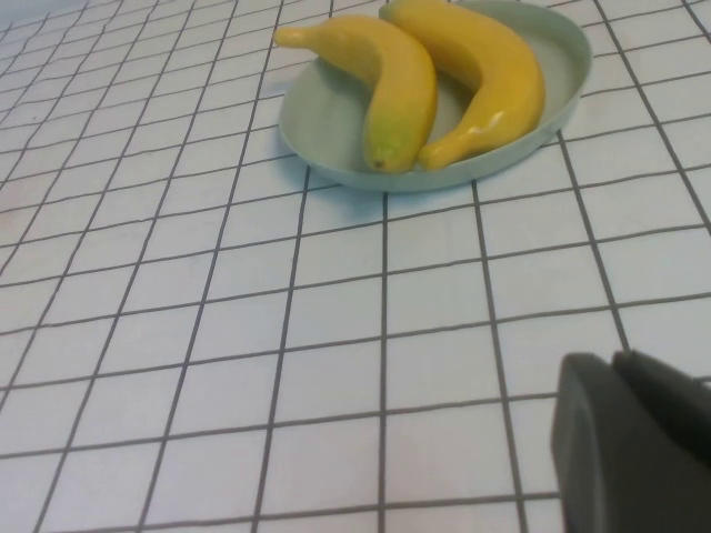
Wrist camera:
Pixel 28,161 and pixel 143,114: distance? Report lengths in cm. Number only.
9.1
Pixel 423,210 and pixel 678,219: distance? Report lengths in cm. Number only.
11.8
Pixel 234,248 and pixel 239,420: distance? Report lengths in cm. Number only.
11.5
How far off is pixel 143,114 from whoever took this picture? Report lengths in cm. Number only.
51.5
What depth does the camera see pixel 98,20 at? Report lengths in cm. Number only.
69.7
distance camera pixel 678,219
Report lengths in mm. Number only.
305
